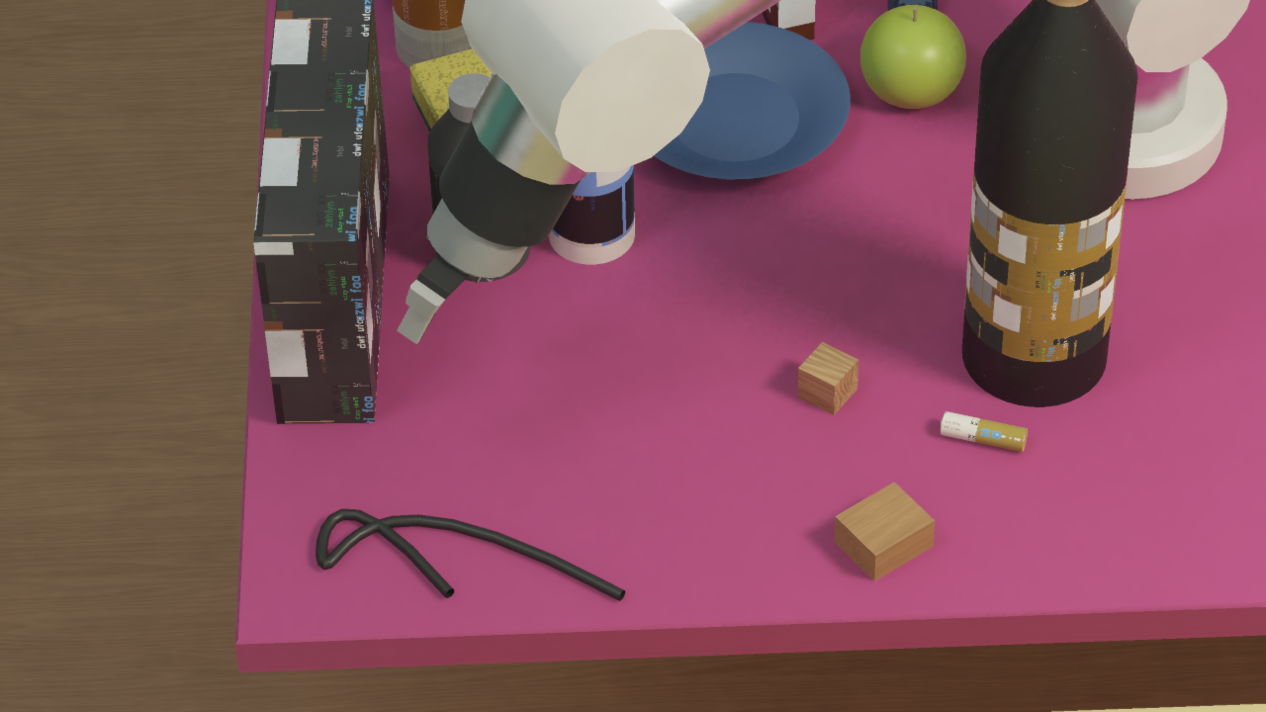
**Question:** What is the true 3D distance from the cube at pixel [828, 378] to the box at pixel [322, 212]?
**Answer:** 0.32 m

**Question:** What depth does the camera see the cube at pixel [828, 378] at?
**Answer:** 2.27 m

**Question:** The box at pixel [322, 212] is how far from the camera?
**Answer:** 2.19 m

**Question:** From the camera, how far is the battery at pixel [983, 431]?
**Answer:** 2.25 m

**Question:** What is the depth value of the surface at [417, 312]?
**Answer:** 2.15 m

